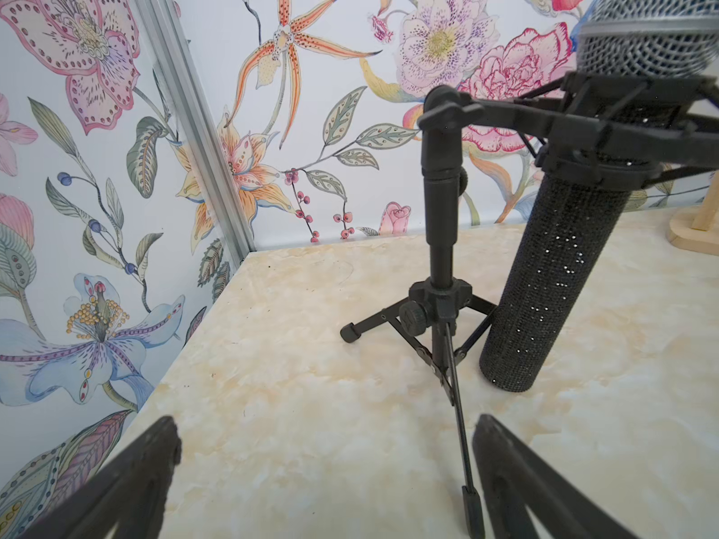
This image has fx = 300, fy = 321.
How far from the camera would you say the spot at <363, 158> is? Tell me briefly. 46.3 centimetres.
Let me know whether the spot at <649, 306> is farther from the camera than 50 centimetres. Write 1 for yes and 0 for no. 0
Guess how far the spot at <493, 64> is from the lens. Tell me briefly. Close to 39.0 centimetres.
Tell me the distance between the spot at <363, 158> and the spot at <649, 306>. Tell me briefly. approx 35.5 centimetres
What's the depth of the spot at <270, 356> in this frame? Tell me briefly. About 30.3 centimetres.
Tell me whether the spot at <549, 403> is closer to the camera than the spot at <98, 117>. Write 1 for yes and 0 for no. 1
